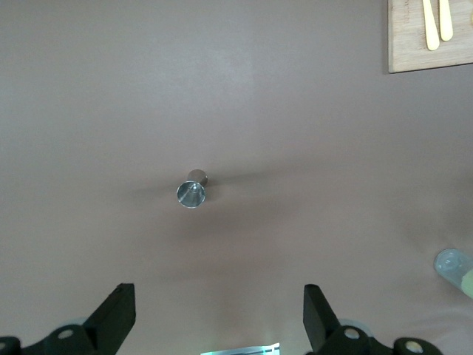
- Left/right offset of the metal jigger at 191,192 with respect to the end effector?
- left by 7.3 centimetres
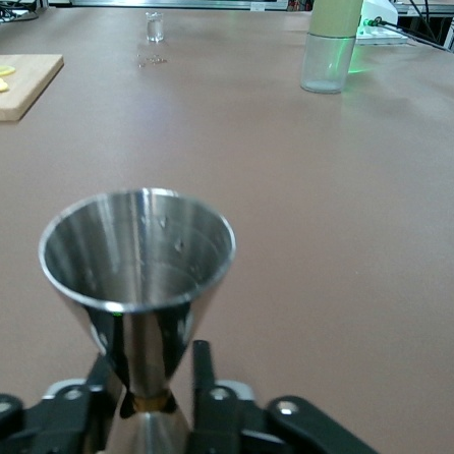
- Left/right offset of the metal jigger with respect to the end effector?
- left by 0.5 centimetres
